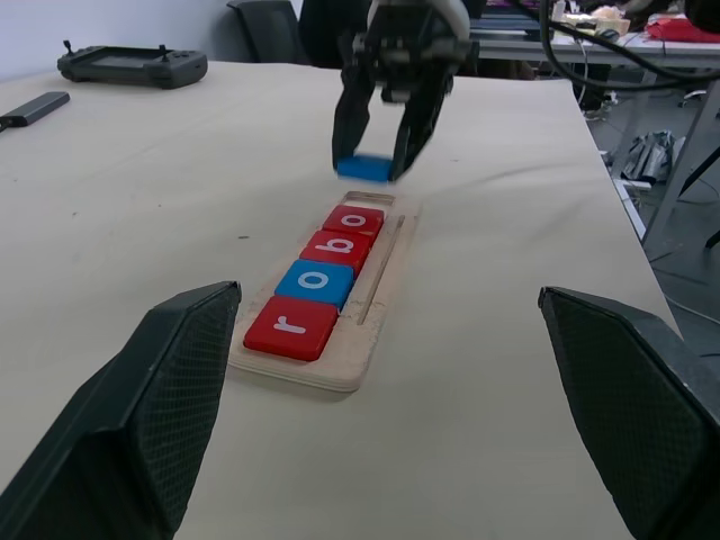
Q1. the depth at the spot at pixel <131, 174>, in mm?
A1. 370 mm

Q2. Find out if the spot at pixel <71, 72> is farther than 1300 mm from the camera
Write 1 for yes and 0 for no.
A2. 0

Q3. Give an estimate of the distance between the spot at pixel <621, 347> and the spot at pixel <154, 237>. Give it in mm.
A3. 276 mm

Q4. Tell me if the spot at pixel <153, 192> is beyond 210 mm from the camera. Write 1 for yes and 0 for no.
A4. 1

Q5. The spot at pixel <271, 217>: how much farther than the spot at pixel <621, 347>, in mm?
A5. 234 mm

